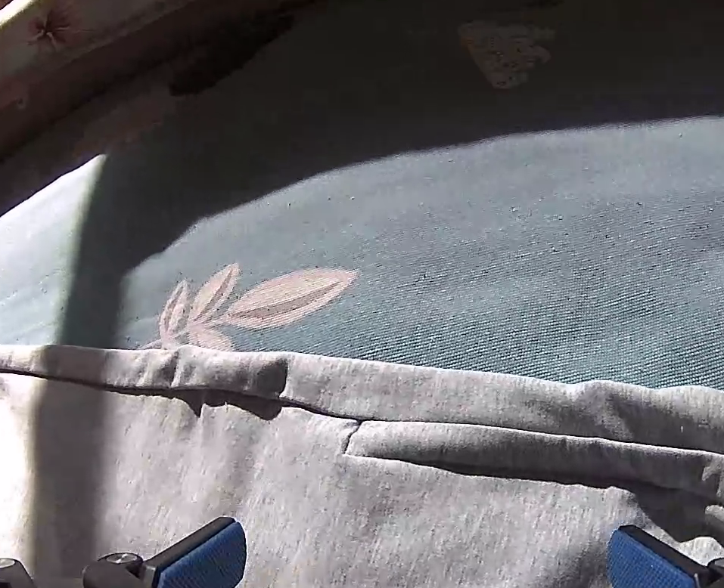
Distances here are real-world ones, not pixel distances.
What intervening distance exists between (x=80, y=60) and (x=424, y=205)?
61.6 cm

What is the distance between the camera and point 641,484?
14.3 cm

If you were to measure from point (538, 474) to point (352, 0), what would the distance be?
574 millimetres

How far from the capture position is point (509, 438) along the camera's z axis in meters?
0.169

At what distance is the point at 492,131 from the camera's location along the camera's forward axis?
30.6cm

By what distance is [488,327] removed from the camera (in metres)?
0.212

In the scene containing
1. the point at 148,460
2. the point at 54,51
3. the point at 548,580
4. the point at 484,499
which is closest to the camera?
the point at 548,580

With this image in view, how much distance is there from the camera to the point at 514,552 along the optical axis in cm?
14.6

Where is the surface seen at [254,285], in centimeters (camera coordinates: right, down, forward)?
(-5.3, -0.5, 27.6)

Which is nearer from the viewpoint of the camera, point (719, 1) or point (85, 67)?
point (719, 1)

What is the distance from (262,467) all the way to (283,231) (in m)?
0.139

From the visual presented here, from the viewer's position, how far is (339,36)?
1.631 feet

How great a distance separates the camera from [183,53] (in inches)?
25.23

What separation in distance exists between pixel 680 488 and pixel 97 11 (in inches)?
29.84

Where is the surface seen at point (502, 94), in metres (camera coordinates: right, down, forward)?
(0.084, -0.129, 0.334)

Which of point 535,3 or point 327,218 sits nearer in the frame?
point 327,218

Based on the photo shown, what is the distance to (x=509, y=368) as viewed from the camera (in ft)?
0.641

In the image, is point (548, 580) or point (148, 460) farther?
point (148, 460)

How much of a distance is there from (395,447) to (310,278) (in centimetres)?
10.7

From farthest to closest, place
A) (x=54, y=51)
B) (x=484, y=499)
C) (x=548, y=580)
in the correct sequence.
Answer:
(x=54, y=51)
(x=484, y=499)
(x=548, y=580)

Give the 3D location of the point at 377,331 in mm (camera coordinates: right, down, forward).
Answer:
(6, 15, 227)

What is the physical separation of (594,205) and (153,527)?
9.28 inches

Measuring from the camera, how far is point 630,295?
0.669ft
